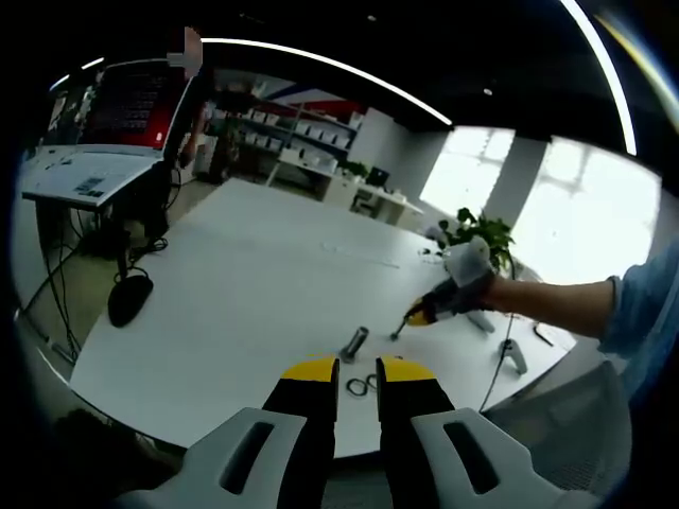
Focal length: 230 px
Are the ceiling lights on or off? on
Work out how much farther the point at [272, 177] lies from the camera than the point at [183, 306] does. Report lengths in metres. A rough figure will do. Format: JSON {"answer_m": 2.9}
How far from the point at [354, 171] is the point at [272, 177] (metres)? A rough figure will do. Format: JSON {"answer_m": 1.4}
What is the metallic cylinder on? the white table
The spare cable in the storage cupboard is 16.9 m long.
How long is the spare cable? The spare cable is 16.9 m long.
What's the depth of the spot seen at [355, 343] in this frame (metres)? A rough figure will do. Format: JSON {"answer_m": 0.3}
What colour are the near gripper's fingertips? The fingertips are yellow.
